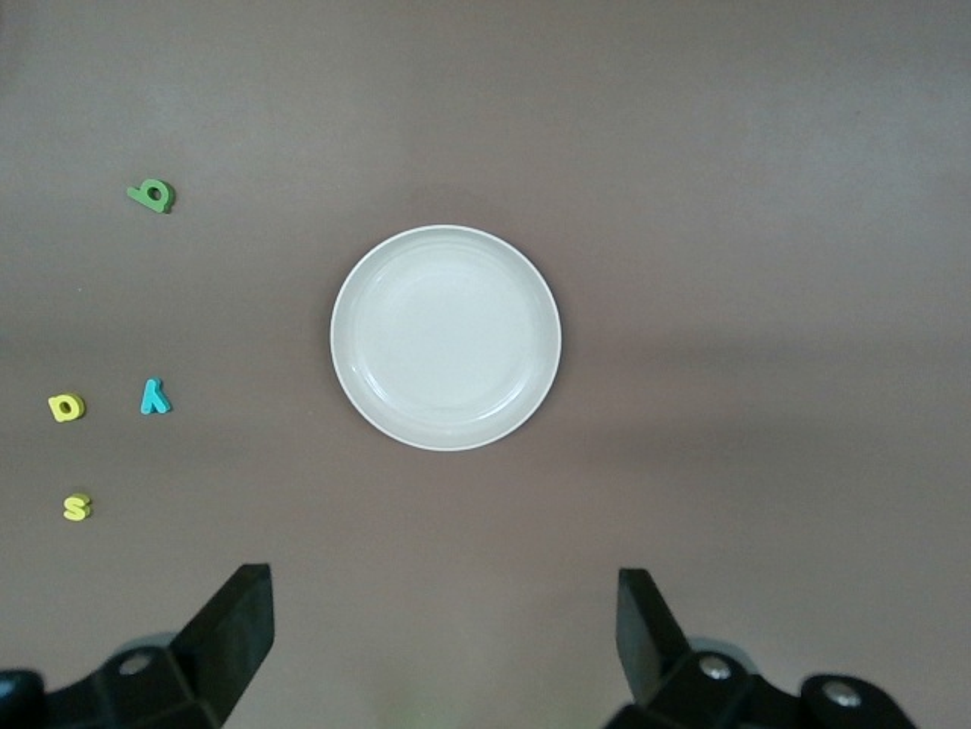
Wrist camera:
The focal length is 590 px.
Compared to 12 centimetres, is the beige plate wider?
Answer: yes
Estimate depth: the beige plate. A rough figure will do.
Answer: Approximately 52 centimetres.
